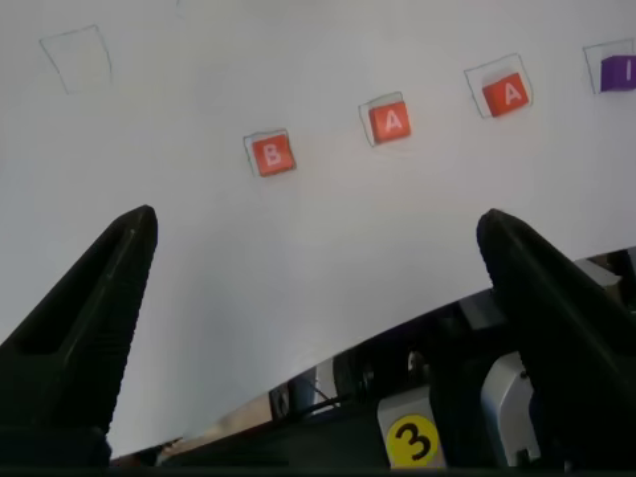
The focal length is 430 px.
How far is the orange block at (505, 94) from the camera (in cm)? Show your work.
True span ≈ 3.3 cm
Edges: (488, 102), (523, 87)
Span in the image = sqrt((523 - 488)^2 + (102 - 87)^2) = 38 px
Distance = focal length * true span / span in the image = 430 * 3.3 / 38 = 37.3 cm
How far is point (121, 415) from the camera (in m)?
0.388
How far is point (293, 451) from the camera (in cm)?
38.2
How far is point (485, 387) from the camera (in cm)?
41.2
